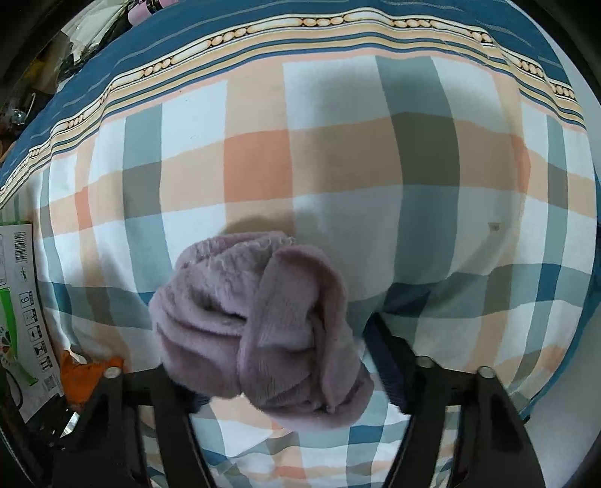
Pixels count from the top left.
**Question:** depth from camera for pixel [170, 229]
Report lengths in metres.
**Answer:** 0.109

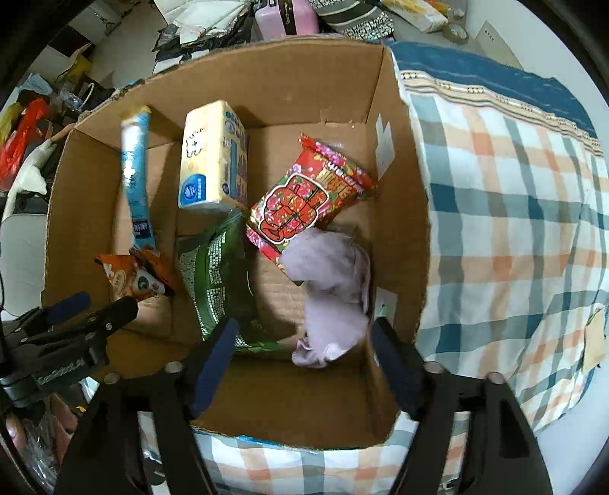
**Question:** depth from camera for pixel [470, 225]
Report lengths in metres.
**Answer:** 0.189

